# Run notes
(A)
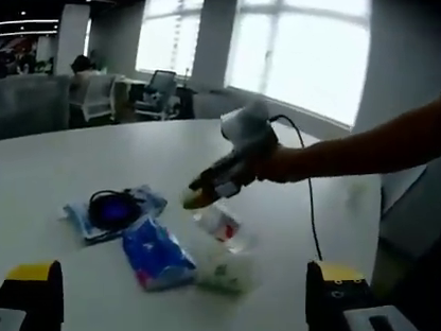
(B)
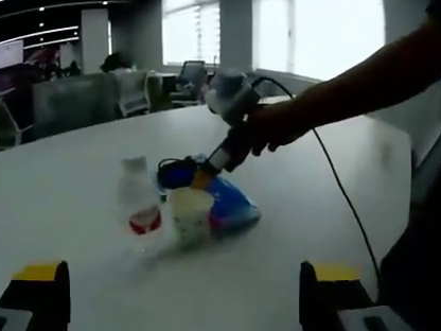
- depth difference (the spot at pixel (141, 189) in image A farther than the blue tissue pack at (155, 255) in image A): 181 millimetres
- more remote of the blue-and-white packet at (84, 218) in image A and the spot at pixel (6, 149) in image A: the spot at pixel (6, 149) in image A
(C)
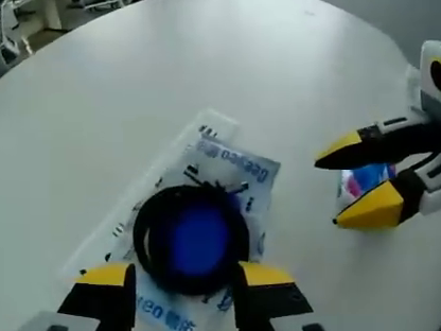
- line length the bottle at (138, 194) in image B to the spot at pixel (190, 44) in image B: 3892 millimetres
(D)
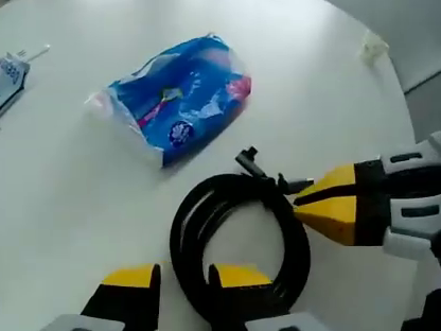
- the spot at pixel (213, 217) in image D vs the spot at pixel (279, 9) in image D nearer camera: the spot at pixel (213, 217) in image D
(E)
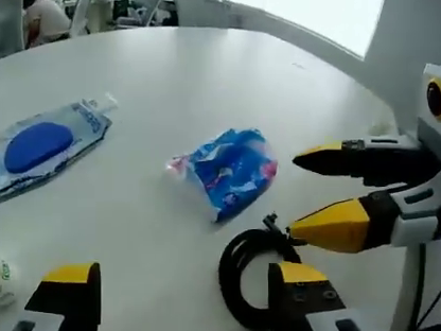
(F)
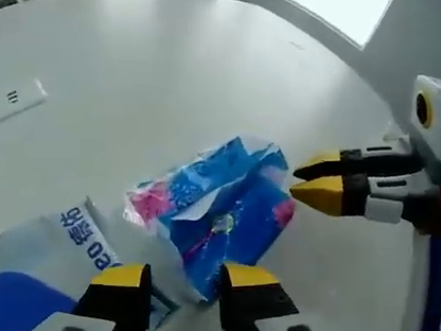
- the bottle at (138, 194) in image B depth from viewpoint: 288 millimetres
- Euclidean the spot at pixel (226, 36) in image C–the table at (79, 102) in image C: 343 millimetres
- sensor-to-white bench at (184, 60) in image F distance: 320 millimetres
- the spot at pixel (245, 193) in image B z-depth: 497 millimetres
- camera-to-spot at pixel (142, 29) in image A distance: 3615 millimetres
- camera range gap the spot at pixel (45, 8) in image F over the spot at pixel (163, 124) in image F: 107 millimetres
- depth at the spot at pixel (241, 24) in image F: 537 millimetres
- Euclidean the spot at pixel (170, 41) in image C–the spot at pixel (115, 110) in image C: 234 millimetres
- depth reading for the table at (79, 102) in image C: 323 millimetres
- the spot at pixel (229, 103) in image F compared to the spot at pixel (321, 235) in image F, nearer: the spot at pixel (321, 235) in image F
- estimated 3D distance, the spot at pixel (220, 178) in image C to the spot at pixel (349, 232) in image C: 171 millimetres
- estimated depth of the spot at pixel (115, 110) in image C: 312 millimetres
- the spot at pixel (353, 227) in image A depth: 542 millimetres
